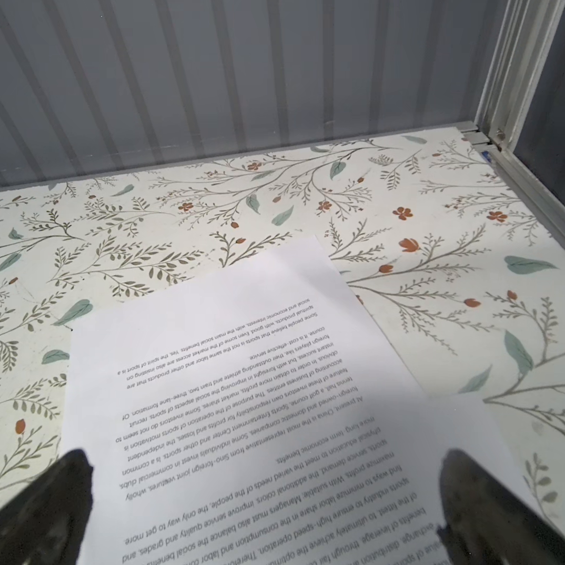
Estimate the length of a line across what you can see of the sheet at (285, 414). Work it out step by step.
Actual span ≈ 25.0 cm
Endpoints: (66, 417), (484, 412)
Apparent span = √((484 − 66)² + (417 − 412)²) = 418 px
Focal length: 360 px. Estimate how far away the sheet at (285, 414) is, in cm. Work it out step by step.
Distance = focal length × actual span / apparent span = 360 × 25.0 / 418 = 21.5 cm
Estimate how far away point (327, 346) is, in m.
0.23
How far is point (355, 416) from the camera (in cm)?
20.3
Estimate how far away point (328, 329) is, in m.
0.24
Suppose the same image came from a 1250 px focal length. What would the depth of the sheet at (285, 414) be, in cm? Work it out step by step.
Distance = focal length × actual span / apparent span = 1250 × 25.0 / 418 = 74.8 cm
